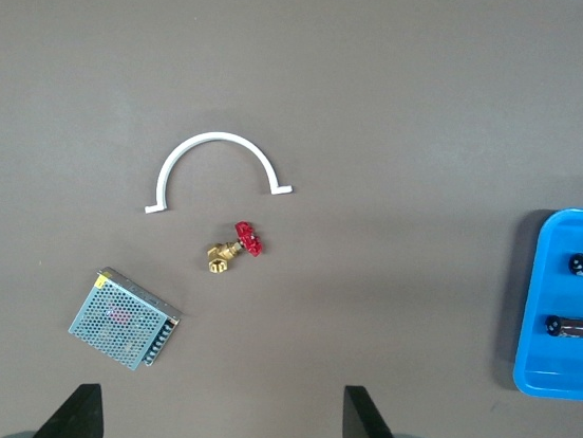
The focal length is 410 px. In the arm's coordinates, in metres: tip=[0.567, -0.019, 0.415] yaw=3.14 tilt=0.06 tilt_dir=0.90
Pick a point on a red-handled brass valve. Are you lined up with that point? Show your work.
Red-handled brass valve: at (220, 253)
Where the gripper would land: (252, 256)
Error right in the image ≈ -0.042 m
Error up in the image ≈ 0.009 m
Image right, in the arm's axes = (cos(yaw), sin(yaw)) = (cos(3.14), sin(3.14)) = (-1.000, 0.002)
Image up, in the arm's axes = (-sin(yaw), cos(yaw)) = (-0.002, -1.000)
Move = error right * image right + error up * image up = -0.042 * (-1.000, 0.002) + 0.009 * (-0.002, -1.000) = (0.042, -0.009) m
Goal = tip + move = (0.567, -0.019) + (0.042, -0.009) = (0.609, -0.028) m
Distance to move = sqrt(0.042^2 + (-0.009)^2) = 0.043 m
Lined up (within 0.02 m)? 0.043 >= 0.02, so no
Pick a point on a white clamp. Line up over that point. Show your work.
White clamp: at (210, 137)
Where the gripper would land: (252, 256)
Error right in the image ≈ -0.051 m
Error up in the image ≈ 0.163 m
Image right, in the arm's axes = (cos(yaw), sin(yaw)) = (cos(3.14), sin(3.14)) = (-1.000, 0.002)
Image up, in the arm's axes = (-sin(yaw), cos(yaw)) = (-0.002, -1.000)
Move = error right * image right + error up * image up = -0.051 * (-1.000, 0.002) + 0.163 * (-0.002, -1.000) = (0.051, -0.163) m
Goal = tip + move = (0.567, -0.019) + (0.051, -0.163) = (0.618, -0.182) m
Distance to move = sqrt(0.051^2 + (-0.163)^2) = 0.171 m
Lined up before moving (within 0.02 m)? 0.171 >= 0.02, so no
